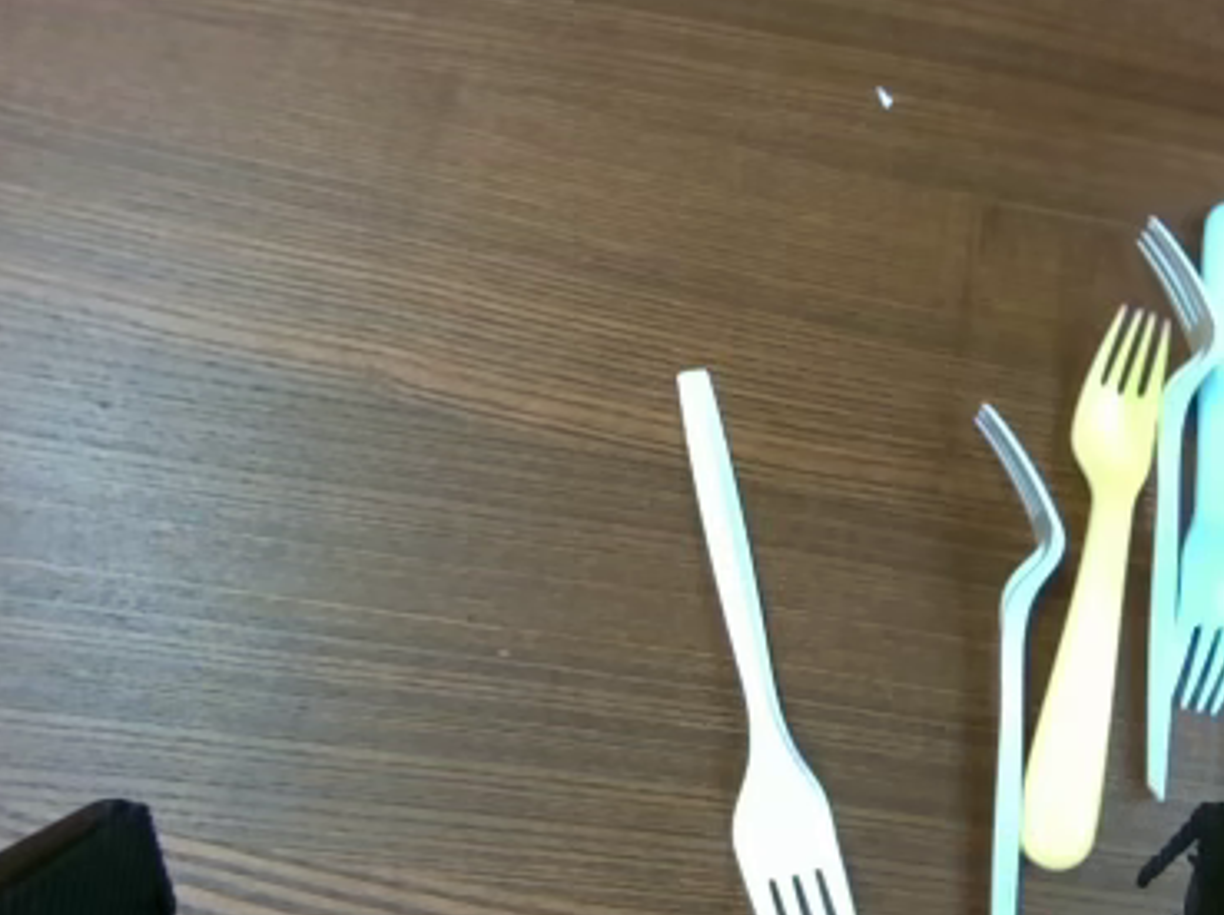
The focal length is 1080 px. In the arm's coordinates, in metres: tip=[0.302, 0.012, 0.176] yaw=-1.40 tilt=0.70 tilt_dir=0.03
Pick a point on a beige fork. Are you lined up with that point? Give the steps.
Beige fork: pixel (1126, 382)
Spot straight below the gripper: (586, 773)
Error right in the picture ≈ 0.157 m
Error up in the picture ≈ 0.113 m
Picture right, in the arm's axes = (cos(yaw), sin(yaw)) = (cos(-1.40), sin(-1.40)) = (0.170, -0.985)
Picture up, in the arm's axes = (-sin(yaw), cos(yaw)) = (0.985, 0.170)
Move = error right · picture right + error up · picture up = 0.157 · (0.170, -0.985) + 0.113 · (0.985, 0.170) = (0.138, -0.135) m
Goal = tip + move = (0.302, 0.012) + (0.138, -0.135) = (0.440, -0.123) m
Distance to move = √(0.138² + (-0.135)²) = 0.193 m
Lined up (within 0.02 m)? 0.193 ≥ 0.02, so no
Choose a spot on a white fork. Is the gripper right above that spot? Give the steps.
White fork: pixel (787, 847)
Spot straight below the gripper: (586, 773)
Error right in the picture ≈ 0.052 m
Error up in the picture ≈ -0.018 m
Picture right, in the arm's axes = (cos(yaw), sin(yaw)) = (cos(-1.40), sin(-1.40)) = (0.170, -0.985)
Picture up, in the arm's axes = (-sin(yaw), cos(yaw)) = (0.985, 0.170)
Move = error right · picture right + error up · picture up = 0.052 · (0.170, -0.985) + (-0.018) · (0.985, 0.170) = (-0.009, -0.054) m
Goal = tip + move = (0.302, 0.012) + (-0.009, -0.054) = (0.293, -0.042) m
Distance to move = √((-0.009)² + (-0.054)²) = 0.055 m
Lined up (within 0.02 m)? 0.055 ≥ 0.02, so no
